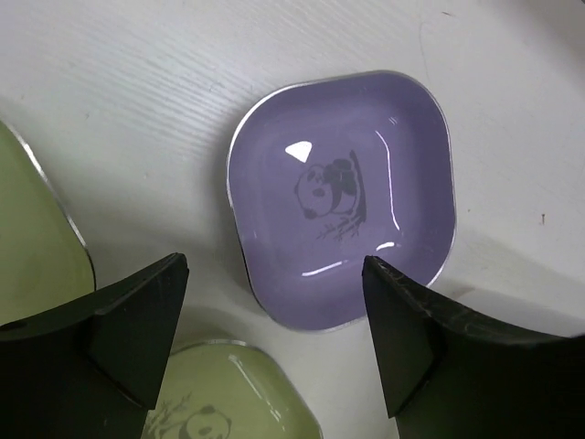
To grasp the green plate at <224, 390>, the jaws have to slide left.
